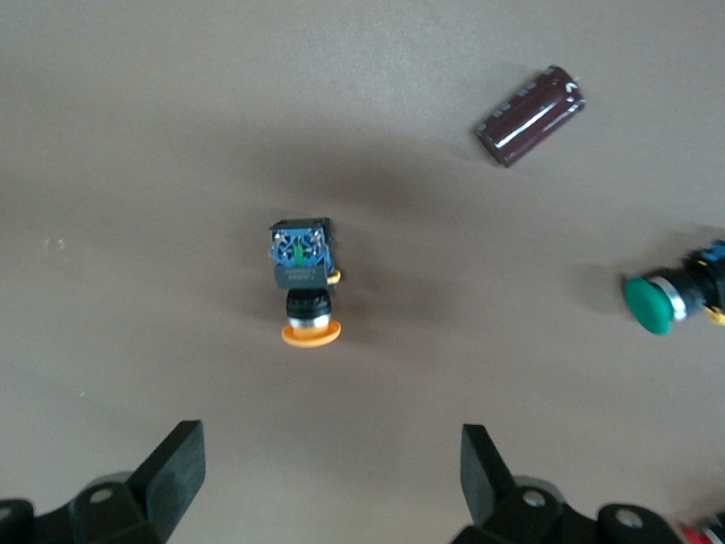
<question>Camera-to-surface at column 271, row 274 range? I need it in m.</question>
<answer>0.300</answer>
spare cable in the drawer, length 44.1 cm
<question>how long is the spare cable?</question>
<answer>The spare cable is 44.1 cm long.</answer>
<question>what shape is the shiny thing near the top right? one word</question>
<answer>Cylinder</answer>
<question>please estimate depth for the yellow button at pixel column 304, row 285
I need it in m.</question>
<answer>0.271</answer>
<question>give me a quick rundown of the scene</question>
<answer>A few electrical-looking parts are spread out on a plain grey surface, including push buttons with orange and green caps and a shiny dark brown cylinder. Two black gripper fingers reach in from the bottom edge, and something red is partly visible in the bottom right corner.</answer>
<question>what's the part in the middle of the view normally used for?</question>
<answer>Switching a circuit by hand</answer>
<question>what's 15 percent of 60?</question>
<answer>15 percent of 60 is 9.</answer>
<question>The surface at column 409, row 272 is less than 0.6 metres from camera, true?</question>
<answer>Yes</answer>
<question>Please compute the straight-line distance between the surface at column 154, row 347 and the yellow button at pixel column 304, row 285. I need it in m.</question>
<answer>0.140</answer>
